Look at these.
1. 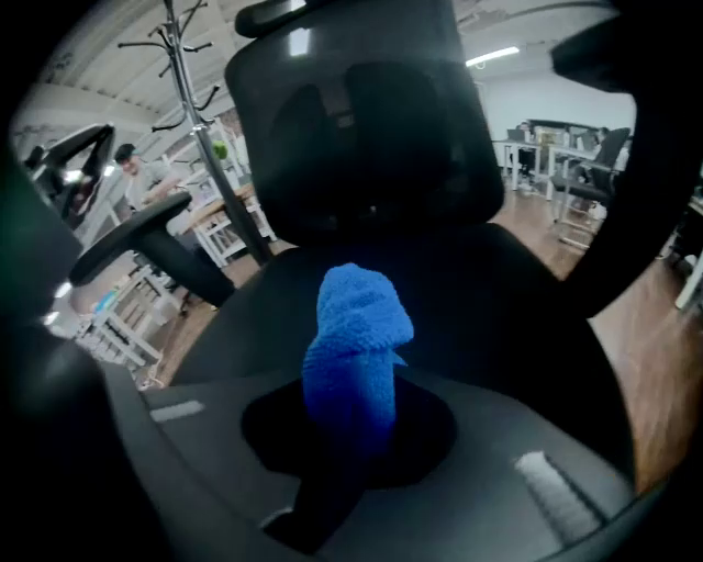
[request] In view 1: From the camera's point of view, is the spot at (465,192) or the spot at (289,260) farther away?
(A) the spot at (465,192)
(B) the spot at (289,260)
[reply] (B)
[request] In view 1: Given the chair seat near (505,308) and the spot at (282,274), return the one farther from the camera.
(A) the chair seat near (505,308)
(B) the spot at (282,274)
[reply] (B)
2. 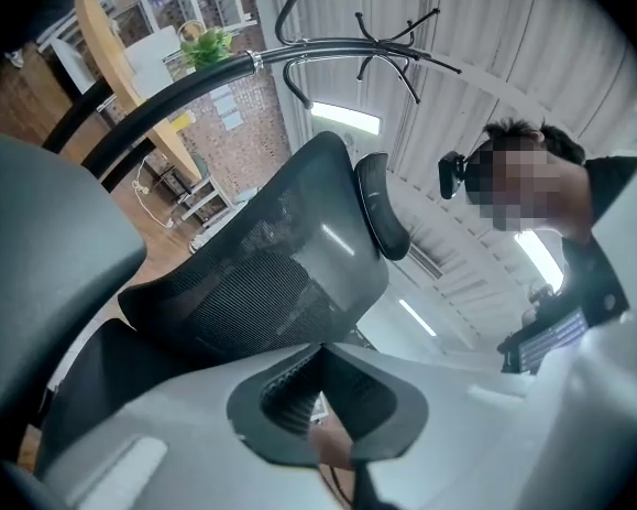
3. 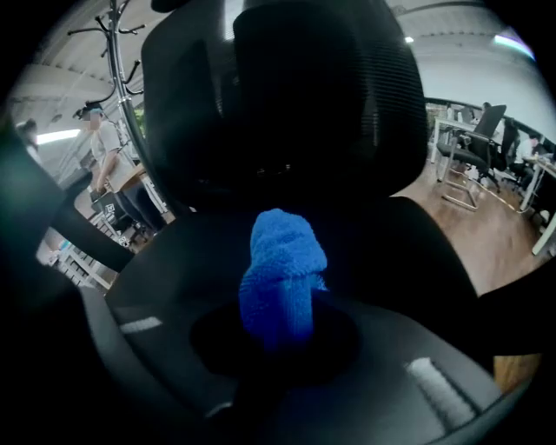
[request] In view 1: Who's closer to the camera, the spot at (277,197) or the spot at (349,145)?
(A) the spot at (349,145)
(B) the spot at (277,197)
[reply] (A)
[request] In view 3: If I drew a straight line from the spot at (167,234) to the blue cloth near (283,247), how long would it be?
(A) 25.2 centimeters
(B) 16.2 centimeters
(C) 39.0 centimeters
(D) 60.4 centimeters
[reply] (A)
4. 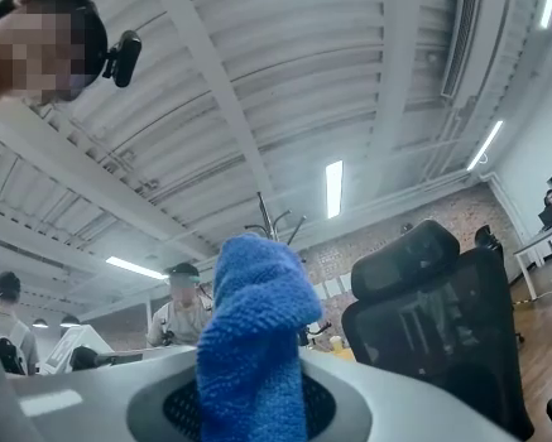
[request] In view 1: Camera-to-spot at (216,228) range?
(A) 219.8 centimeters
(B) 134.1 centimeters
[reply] (A)
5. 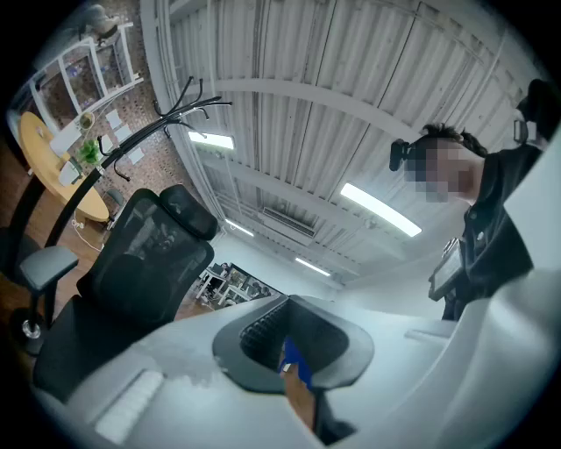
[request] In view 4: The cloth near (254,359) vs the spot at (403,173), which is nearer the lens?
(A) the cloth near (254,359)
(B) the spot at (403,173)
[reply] (A)
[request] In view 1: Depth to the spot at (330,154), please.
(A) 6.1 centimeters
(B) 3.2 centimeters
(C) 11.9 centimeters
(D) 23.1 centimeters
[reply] (D)
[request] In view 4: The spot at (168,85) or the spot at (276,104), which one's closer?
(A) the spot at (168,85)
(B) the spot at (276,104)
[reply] (A)
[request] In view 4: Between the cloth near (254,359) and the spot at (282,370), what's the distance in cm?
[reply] 1.3 centimeters.
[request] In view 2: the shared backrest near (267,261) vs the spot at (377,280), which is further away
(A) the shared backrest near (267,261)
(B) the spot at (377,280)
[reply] (B)
